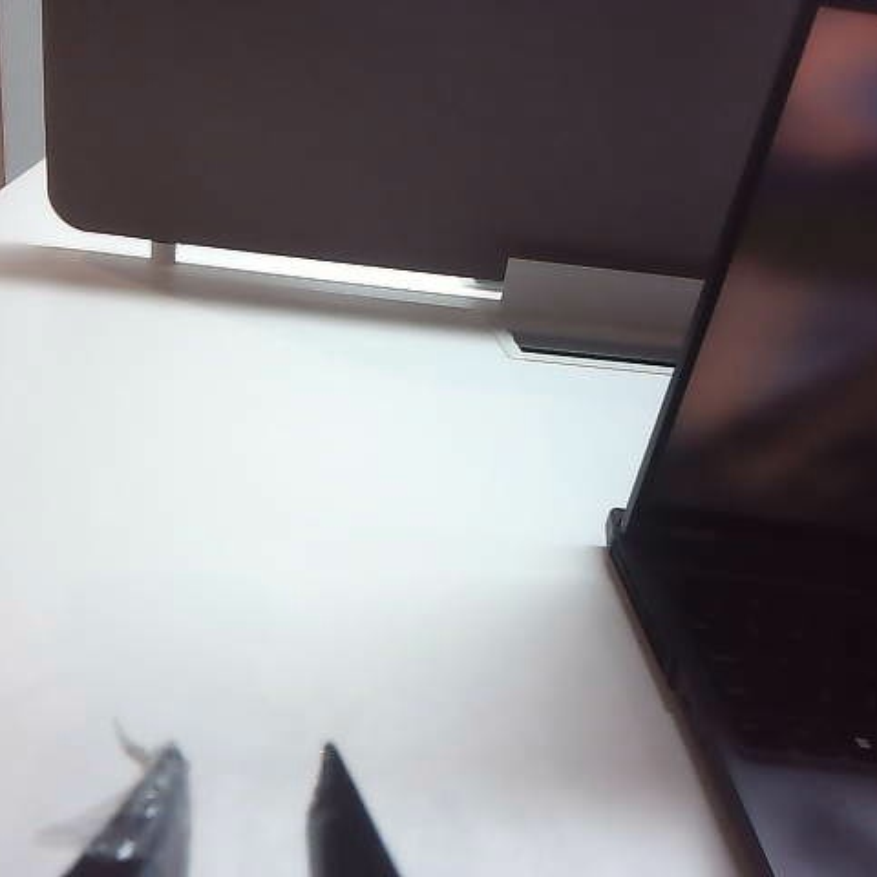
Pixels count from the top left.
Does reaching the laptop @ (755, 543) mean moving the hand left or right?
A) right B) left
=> A
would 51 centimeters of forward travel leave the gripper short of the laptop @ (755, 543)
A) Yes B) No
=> B
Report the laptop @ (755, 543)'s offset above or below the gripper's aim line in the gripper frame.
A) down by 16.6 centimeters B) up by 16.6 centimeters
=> A
